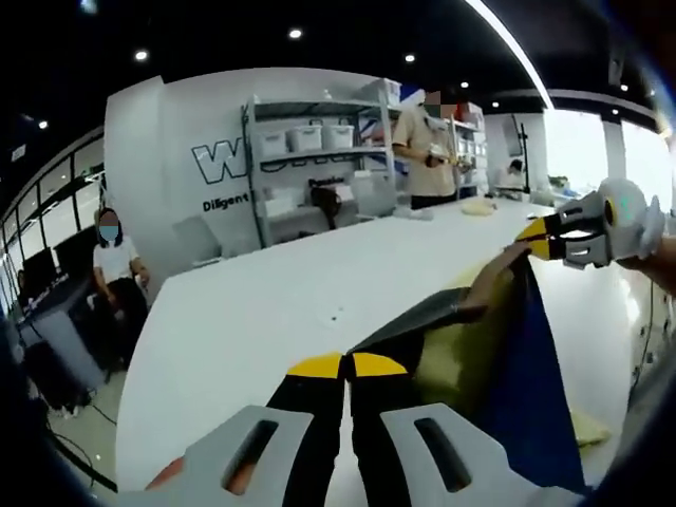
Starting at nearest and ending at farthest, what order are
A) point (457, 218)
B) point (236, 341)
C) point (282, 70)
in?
1. point (236, 341)
2. point (457, 218)
3. point (282, 70)

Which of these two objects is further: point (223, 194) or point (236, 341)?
point (223, 194)

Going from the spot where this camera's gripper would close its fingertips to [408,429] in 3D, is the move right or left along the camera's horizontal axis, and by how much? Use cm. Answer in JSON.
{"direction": "right", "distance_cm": 2.1}

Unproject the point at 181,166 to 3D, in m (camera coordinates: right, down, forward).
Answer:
(-1.690, -0.907, 1.755)

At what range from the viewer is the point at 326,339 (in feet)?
1.21

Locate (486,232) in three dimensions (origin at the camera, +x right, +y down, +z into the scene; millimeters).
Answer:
(591, -85, 790)

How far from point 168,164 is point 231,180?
0.77 m

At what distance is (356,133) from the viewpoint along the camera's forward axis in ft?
8.98

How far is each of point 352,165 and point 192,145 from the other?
202.3cm

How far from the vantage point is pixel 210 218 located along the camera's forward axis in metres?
2.09

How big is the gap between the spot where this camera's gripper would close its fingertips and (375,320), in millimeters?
297

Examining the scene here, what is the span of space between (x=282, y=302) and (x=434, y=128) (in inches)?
57.78

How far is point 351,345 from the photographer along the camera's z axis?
347mm

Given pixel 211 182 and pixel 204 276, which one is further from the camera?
pixel 211 182

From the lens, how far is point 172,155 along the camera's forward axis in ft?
5.45

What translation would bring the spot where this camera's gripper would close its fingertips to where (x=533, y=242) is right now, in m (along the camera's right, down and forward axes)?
(0.218, -0.063, 0.061)

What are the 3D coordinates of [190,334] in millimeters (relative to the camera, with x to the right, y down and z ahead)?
(-339, 179, 390)

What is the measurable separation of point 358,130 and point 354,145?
0.23 m

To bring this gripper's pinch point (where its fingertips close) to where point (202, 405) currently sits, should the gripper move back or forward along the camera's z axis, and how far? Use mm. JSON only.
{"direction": "forward", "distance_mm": 101}

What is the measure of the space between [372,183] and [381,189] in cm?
13.4

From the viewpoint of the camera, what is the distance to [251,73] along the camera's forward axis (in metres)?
1.84

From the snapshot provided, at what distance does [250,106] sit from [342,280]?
1.81m

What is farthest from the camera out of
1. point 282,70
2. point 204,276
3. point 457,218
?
point 282,70

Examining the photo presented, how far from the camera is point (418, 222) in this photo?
3.405 feet

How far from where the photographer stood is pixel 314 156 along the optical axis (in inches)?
100.67

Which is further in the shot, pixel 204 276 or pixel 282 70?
pixel 282 70

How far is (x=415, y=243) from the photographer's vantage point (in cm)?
76.3
